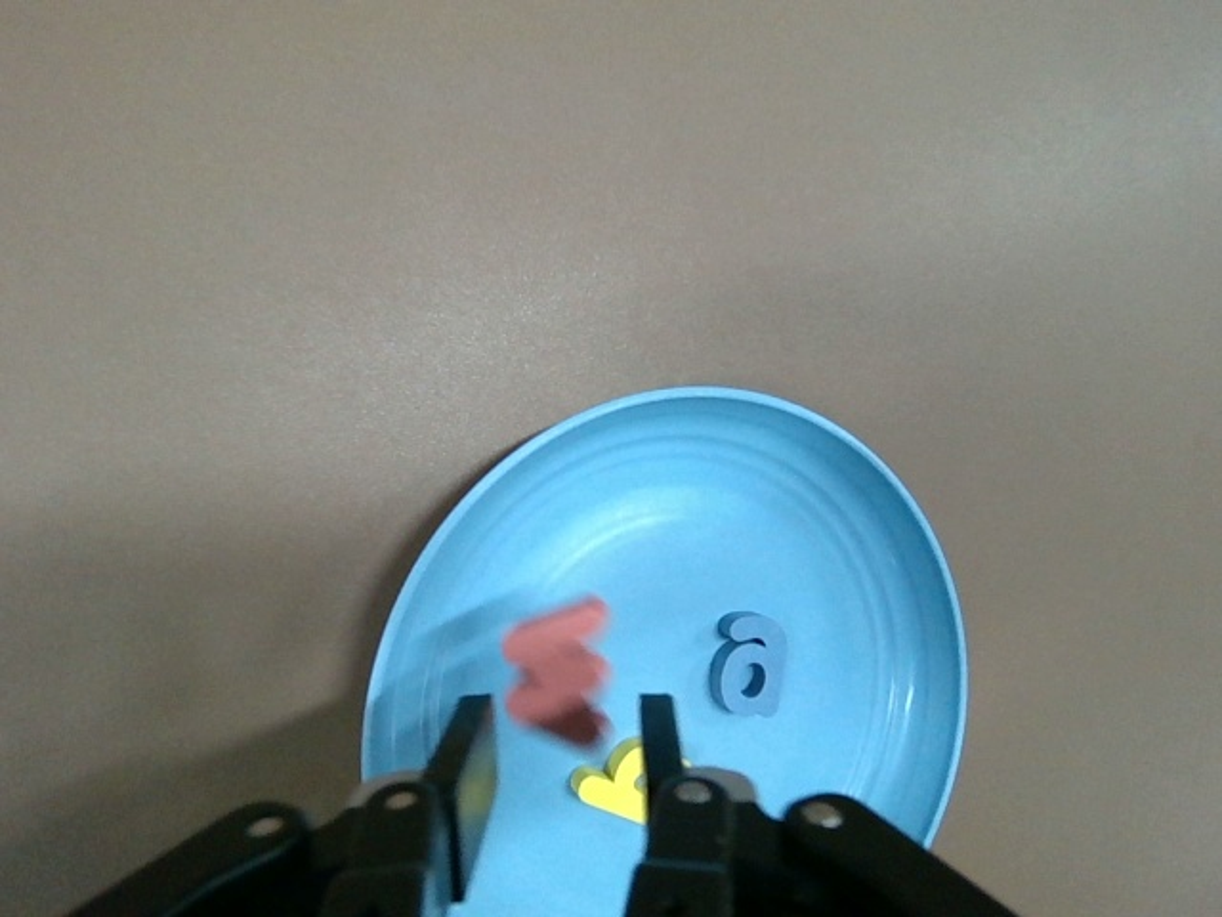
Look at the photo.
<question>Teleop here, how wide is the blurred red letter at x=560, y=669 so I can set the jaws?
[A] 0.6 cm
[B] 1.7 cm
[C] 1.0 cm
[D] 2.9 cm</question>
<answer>[D]</answer>
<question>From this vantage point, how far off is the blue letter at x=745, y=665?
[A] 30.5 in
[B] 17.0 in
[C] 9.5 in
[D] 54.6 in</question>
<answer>[C]</answer>
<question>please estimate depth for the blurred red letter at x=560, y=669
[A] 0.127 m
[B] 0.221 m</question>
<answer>[B]</answer>
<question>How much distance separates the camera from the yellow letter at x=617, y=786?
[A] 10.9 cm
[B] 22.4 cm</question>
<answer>[B]</answer>
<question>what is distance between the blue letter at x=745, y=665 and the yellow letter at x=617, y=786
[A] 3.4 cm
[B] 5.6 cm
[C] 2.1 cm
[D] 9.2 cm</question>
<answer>[B]</answer>
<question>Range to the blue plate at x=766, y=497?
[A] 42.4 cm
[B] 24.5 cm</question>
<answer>[B]</answer>
